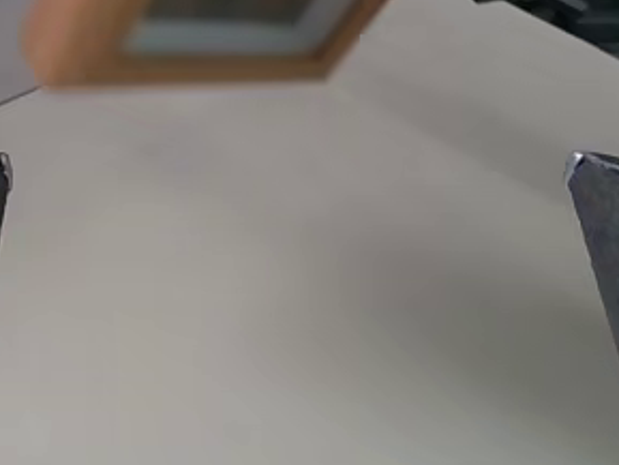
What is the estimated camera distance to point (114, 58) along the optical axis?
257 mm

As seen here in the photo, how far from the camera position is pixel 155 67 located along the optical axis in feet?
0.900

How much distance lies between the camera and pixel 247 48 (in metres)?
0.299

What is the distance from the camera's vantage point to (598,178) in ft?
0.338

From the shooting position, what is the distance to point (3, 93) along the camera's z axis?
357 millimetres

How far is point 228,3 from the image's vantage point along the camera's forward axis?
26.4 cm

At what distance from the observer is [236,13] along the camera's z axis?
0.274m

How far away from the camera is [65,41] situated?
0.796ft
